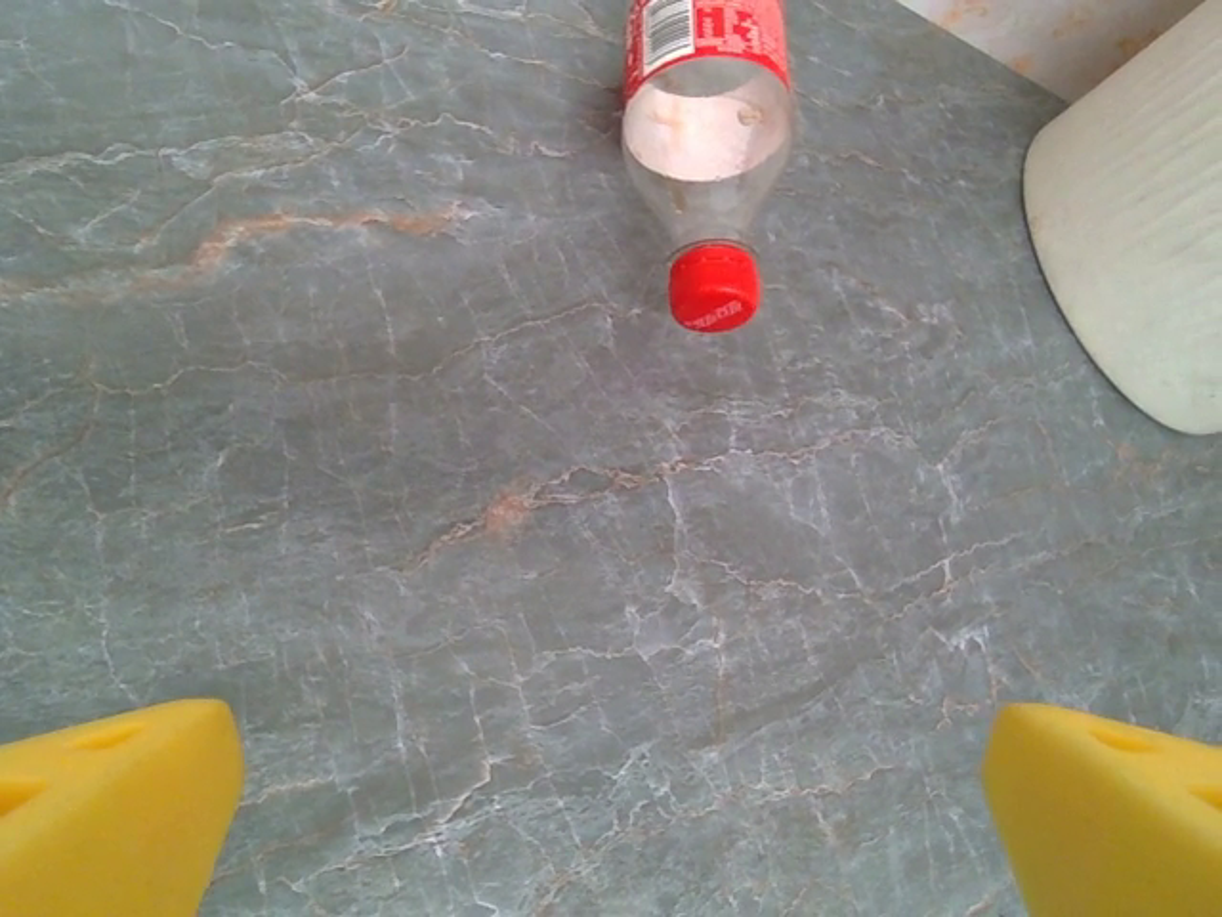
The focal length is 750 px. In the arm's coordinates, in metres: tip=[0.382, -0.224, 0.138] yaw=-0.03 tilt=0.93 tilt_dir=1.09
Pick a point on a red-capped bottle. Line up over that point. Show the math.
Red-capped bottle: at (707, 67)
Going straight down, the gripper lands at: (378, 736)
Gap right in the picture ≈ 0.076 m
Gap up in the picture ≈ 0.212 m
Picture right, in the arm's axes = (cos(yaw), sin(yaw)) = (cos(-0.03), sin(-0.03)) = (1.000, -0.030)
Picture up, in the arm's axes = (-sin(yaw), cos(yaw)) = (0.030, 1.000)
Move = gap right · picture right + gap up · picture up = 0.076 · (1.000, -0.030) + 0.212 · (0.030, 1.000) = (0.082, 0.210) m
Goal = tip + move = (0.382, -0.224) + (0.082, 0.210) = (0.464, -0.014) m
Distance to move = √(0.082² + 0.210²) = 0.225 m
Lined up before the move (within 0.02 m)? 0.225 ≥ 0.02, so no
